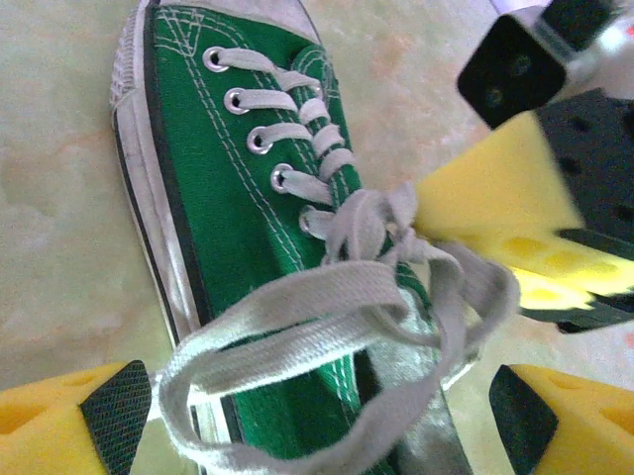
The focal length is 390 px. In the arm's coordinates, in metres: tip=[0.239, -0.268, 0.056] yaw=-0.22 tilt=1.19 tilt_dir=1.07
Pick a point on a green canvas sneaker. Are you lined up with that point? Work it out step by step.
Green canvas sneaker: at (293, 316)
Going straight down, the gripper lands at: (321, 358)
Offset right in the image ≈ -0.017 m
Offset up in the image ≈ 0.002 m
Image right, in the arm's axes = (cos(yaw), sin(yaw)) = (cos(-0.22), sin(-0.22)) = (0.976, -0.218)
Image up, in the arm's axes = (-sin(yaw), cos(yaw)) = (0.218, 0.976)
Move = offset right × image right + offset up × image up = -0.017 × (0.976, -0.218) + 0.002 × (0.218, 0.976) = (-0.016, 0.006) m
Goal = tip + move = (0.239, -0.268) + (-0.016, 0.006) = (0.223, -0.262) m
Distance to move = √((-0.016)² + 0.006²) = 0.017 m
Lined up (within 0.02 m)? 0.017 < 0.02, so yes
